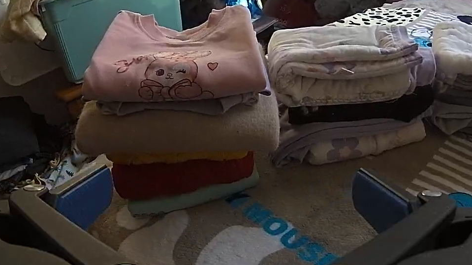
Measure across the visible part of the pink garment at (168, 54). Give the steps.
True size ≈ 18.9 cm
Edges: (92, 59), (260, 50)
Size in pixels = sqrt((260 - 92)^2 + (59 - 50)^2) = 168 px
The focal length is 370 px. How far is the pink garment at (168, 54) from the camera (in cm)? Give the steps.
Distance = focal length * true size / size in pixels = 370 * 18.9 / 168 = 41.6 cm
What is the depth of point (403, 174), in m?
0.487
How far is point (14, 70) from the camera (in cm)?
117.8
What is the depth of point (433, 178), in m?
0.465
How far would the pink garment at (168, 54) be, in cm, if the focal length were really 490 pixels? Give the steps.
Distance = focal length * true size / size in pixels = 490 * 18.9 / 168 = 55.1 cm
